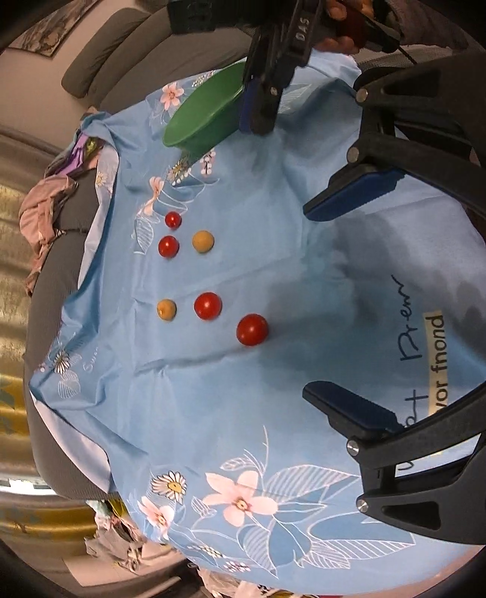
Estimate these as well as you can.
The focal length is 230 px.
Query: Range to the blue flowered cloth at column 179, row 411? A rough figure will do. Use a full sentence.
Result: The camera is separated from the blue flowered cloth at column 179, row 411 by 225 mm.
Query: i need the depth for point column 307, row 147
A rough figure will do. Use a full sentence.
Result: Point column 307, row 147 is at a depth of 199 mm.
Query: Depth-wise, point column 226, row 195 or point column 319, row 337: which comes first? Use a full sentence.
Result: Comparing point column 226, row 195 and point column 319, row 337, the smaller distance from the camera belongs to point column 319, row 337.
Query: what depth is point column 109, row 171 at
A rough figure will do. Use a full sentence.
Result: Relative to the camera, point column 109, row 171 sits at a depth of 561 mm.
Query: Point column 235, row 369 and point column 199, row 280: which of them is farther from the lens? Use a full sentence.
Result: In this photo, of point column 235, row 369 and point column 199, row 280, the more distant one is point column 199, row 280.
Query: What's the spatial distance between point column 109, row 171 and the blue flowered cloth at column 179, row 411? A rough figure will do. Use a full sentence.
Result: Measured point to point, point column 109, row 171 and the blue flowered cloth at column 179, row 411 are 726 mm apart.
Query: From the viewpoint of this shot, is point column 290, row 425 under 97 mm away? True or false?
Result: False
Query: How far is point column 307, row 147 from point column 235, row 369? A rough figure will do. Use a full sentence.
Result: The real-world distance between point column 307, row 147 and point column 235, row 369 is approximately 232 mm.
